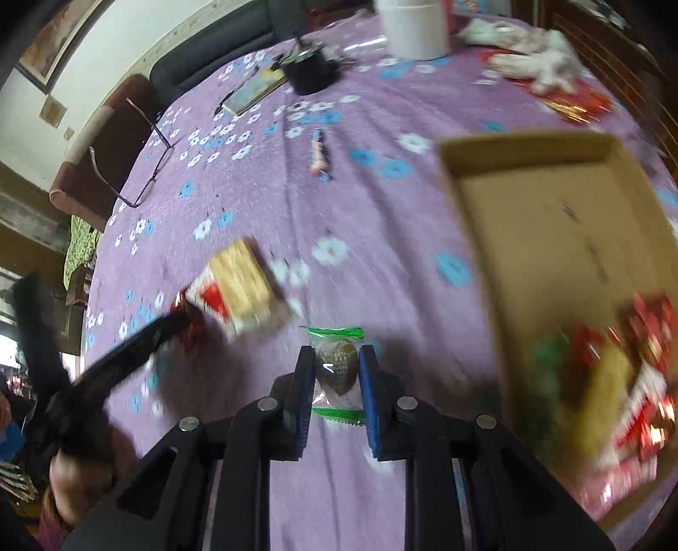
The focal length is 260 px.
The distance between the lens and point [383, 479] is 132 millimeters.
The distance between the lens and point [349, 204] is 196 millimeters.
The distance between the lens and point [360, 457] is 142 millimeters.
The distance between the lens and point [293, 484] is 147 millimeters.
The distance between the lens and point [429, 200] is 177 millimeters.
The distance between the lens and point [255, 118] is 286 millimeters.
